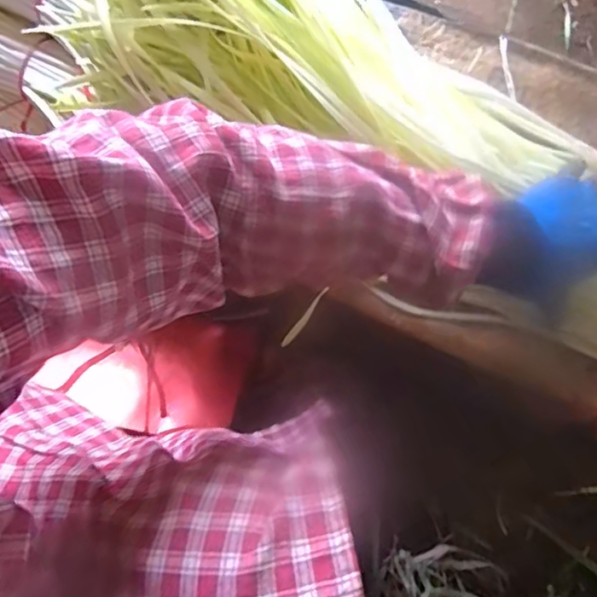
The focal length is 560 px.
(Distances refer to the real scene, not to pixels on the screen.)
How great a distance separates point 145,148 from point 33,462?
215 millimetres

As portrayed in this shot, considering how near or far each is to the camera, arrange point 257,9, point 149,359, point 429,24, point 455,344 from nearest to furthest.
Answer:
1. point 257,9
2. point 455,344
3. point 429,24
4. point 149,359

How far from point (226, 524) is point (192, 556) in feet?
0.068

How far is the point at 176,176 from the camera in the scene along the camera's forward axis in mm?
281

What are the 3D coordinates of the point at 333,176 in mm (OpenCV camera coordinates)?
(21, -74, 326)

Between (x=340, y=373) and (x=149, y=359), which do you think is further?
(x=340, y=373)

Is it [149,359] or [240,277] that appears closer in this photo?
[240,277]

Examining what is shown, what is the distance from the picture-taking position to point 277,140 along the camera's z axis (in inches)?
13.03

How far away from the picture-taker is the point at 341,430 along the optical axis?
2.533 feet

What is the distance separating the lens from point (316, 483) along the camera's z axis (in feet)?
0.985

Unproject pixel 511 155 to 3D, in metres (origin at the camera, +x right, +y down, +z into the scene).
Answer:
(0.193, -0.131, 0.488)

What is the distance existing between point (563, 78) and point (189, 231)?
1.538 feet

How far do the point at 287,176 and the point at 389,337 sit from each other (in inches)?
19.16

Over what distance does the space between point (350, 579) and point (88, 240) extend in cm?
19.8

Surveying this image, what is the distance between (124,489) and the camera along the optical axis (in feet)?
1.090

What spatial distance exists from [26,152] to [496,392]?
2.110ft

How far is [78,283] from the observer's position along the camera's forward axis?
0.245 metres

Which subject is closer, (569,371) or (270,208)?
(270,208)

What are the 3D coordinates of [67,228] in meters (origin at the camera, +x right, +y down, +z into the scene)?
(-0.100, -0.031, 0.246)

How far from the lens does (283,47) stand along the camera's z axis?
449mm

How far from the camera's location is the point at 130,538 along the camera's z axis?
29.5cm

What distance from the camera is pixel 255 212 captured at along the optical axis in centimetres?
31.5

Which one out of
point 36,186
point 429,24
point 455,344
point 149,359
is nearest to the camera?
point 36,186
